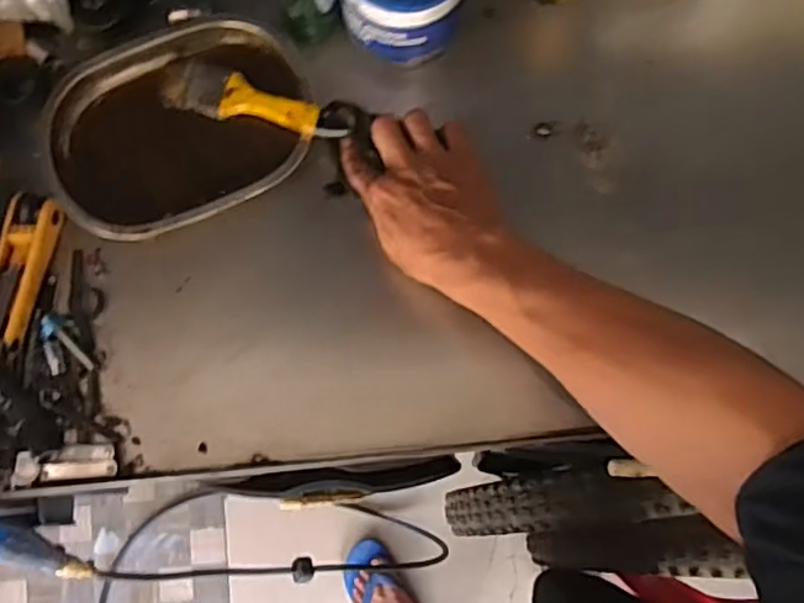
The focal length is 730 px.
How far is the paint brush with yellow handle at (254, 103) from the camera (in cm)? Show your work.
Endpoints: (163, 77), (355, 130)
Real span ≈ 16.0 cm
Span in the image = √((355 − 163)² + (130 − 77)²) = 199 px
Distance from the camera = focal length × real span / span in the image = 730 × 16.0 / 199 = 58.7 cm
